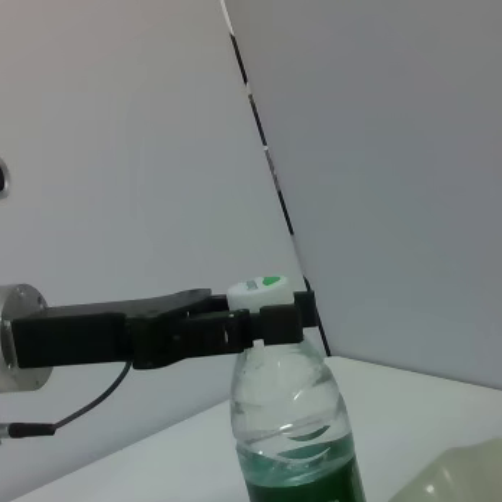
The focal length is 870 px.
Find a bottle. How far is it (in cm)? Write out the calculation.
Location: (290, 421)
Edge pixels: (249, 495), (358, 472)
Apparent size = √((358 − 249)² + (495 − 472)²) = 111 px
Physical size ≈ 5.7 cm
Distance = focal length × physical size / apparent size = 870 × 5.7 / 111 = 44.7 cm
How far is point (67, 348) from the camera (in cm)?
42.9
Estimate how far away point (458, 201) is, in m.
0.666
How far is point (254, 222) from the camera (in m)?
0.894
